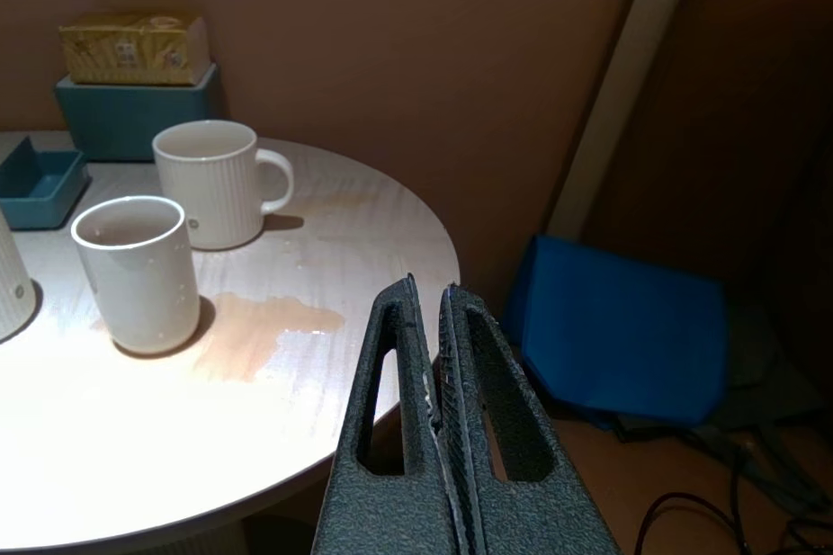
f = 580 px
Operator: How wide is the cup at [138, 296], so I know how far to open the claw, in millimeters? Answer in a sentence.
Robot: The breadth of the cup at [138, 296] is about 69 millimeters.
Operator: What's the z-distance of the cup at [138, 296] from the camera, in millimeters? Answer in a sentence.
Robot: Looking through the camera, the cup at [138, 296] is about 401 millimeters away.
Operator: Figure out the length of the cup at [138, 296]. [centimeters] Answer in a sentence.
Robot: The estimated length of the cup at [138, 296] is 11.6 centimeters.
